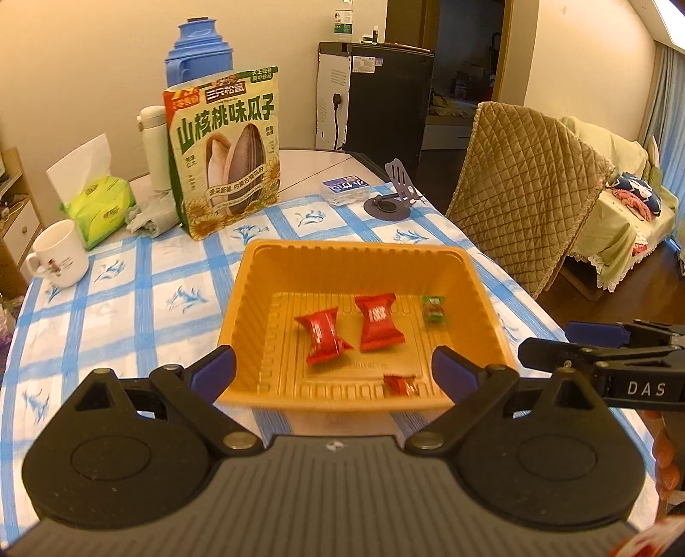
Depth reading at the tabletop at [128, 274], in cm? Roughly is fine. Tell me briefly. The depth is 41 cm.
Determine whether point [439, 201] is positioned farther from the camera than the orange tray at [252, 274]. Yes
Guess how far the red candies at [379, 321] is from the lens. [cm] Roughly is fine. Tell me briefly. Somewhere near 34 cm.
